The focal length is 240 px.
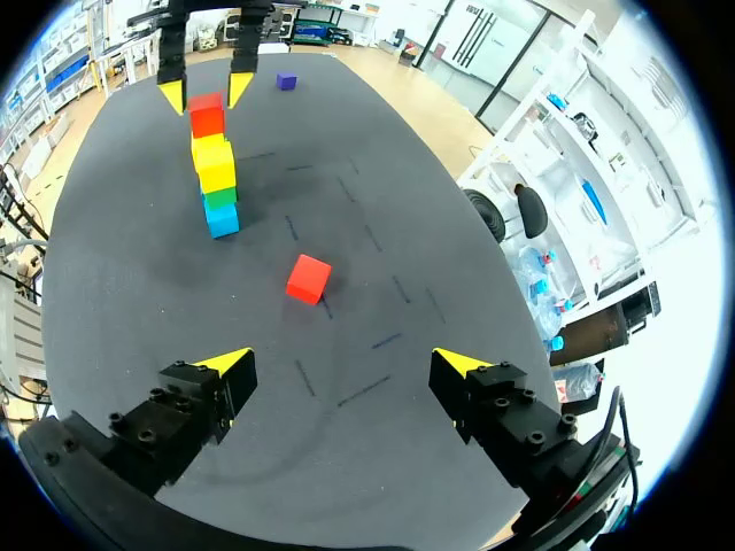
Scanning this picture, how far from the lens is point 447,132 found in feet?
6.316

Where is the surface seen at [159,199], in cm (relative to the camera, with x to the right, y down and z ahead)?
(-23.2, -8.2, 21.5)

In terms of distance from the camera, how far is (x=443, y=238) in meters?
0.310

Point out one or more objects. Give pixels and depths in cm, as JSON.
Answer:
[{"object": "loose red cube", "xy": [308, 280], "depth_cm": 20.2}]

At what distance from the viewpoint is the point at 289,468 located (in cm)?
15.3

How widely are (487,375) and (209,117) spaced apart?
245mm

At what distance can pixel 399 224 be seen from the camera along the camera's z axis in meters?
0.295

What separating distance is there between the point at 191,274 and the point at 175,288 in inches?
0.87

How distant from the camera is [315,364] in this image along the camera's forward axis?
0.662ft

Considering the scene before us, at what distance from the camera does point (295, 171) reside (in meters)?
0.286

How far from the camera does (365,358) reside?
0.710 ft

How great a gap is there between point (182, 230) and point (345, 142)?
26.0 cm

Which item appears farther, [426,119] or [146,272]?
[426,119]

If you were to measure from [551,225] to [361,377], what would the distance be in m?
1.611

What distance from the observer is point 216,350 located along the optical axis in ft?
0.591

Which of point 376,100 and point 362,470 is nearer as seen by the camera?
point 362,470

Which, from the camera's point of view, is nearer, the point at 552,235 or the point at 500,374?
the point at 500,374

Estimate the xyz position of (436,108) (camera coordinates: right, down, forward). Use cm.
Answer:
(93.2, -174.9, 213.1)
